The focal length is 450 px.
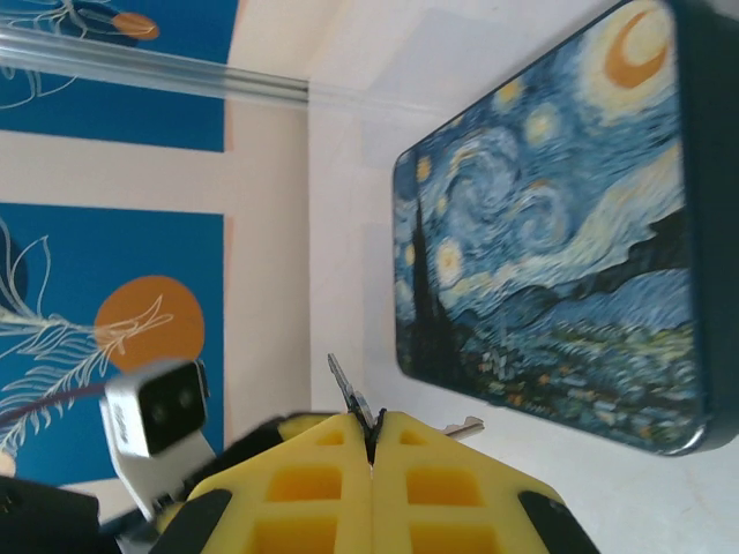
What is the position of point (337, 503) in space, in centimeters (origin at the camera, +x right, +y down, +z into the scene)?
(-0.4, 3.1, 6.1)

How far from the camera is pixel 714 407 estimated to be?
10.8 centimetres

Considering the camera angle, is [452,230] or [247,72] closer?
[452,230]

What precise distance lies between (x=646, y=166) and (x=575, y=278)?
3.9 cm

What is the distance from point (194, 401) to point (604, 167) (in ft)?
0.749

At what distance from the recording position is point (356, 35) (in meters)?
0.556

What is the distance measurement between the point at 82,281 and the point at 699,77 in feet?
2.529

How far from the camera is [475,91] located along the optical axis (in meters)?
0.323

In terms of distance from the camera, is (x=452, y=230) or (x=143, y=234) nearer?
(x=452, y=230)

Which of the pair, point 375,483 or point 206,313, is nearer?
point 375,483

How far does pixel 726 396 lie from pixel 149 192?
0.780 metres

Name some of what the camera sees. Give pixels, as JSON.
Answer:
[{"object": "single key", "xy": [349, 402]}]

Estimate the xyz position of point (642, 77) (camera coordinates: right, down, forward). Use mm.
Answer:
(76, -54, 123)

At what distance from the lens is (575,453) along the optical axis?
235 millimetres

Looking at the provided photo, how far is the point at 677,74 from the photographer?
115mm

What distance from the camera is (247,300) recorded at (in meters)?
0.773

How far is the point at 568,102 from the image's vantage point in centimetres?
14.7

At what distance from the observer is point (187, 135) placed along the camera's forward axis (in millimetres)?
763
